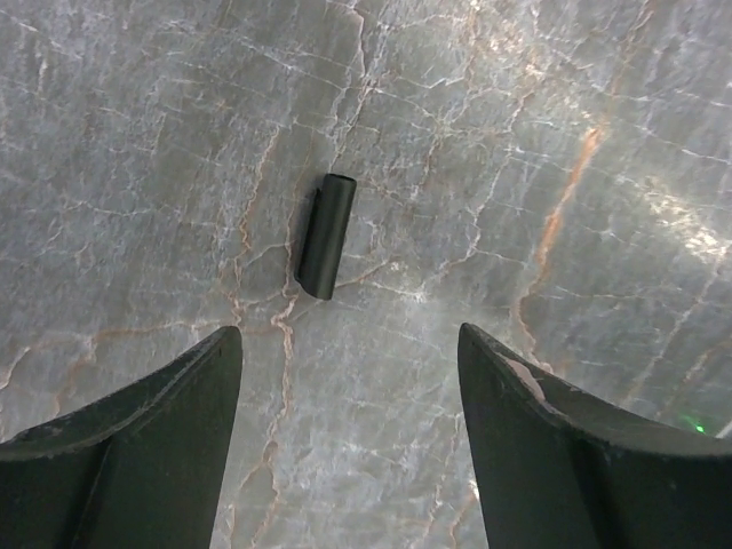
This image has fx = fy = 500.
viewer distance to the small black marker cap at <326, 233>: 16.2 cm
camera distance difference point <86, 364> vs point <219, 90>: 2.3 cm
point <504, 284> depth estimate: 19.4 cm
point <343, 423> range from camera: 20.3 cm
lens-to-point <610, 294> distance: 20.6 cm
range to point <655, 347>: 22.2 cm
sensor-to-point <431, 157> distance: 17.0 cm
